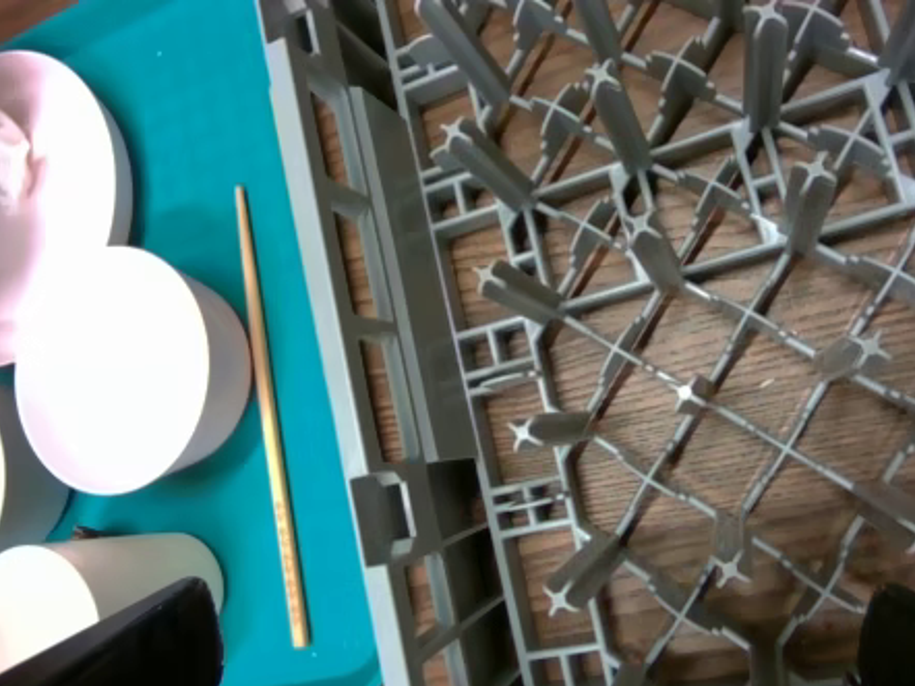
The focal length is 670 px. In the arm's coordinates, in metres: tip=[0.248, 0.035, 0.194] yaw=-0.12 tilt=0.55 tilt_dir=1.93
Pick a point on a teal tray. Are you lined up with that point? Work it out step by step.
Teal tray: at (166, 59)
Spot straight below the gripper: (664, 477)
Error right in the picture ≈ -0.283 m
Error up in the picture ≈ 0.228 m
Picture right, in the arm's axes = (cos(yaw), sin(yaw)) = (cos(-0.12), sin(-0.12)) = (0.993, -0.120)
Picture up, in the arm's axes = (-sin(yaw), cos(yaw)) = (0.120, 0.993)
Move = error right × picture right + error up × picture up = -0.283 × (0.993, -0.120) + 0.228 × (0.120, 0.993) = (-0.254, 0.260) m
Target = tip + move = (0.248, 0.035) + (-0.254, 0.260) = (-0.006, 0.295) m
Length of the move = √((-0.254)² + 0.260²) = 0.363 m
Lined up (within 0.02 m)? 0.363 ≥ 0.02, so no
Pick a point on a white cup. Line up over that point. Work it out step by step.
White cup: at (48, 589)
Spot straight below the gripper: (664, 477)
Error right in the picture ≈ -0.247 m
Error up in the picture ≈ -0.049 m
Picture right, in the arm's axes = (cos(yaw), sin(yaw)) = (cos(-0.12), sin(-0.12)) = (0.993, -0.120)
Picture up, in the arm's axes = (-sin(yaw), cos(yaw)) = (0.120, 0.993)
Move = error right × picture right + error up × picture up = -0.247 × (0.993, -0.120) + (-0.049) × (0.120, 0.993) = (-0.251, -0.019) m
Target = tip + move = (0.248, 0.035) + (-0.251, -0.019) = (-0.003, 0.016) m
Length of the move = √((-0.251)² + (-0.019)²) = 0.252 m
Already lined up (within 0.02 m)? 0.252 ≥ 0.02, so no
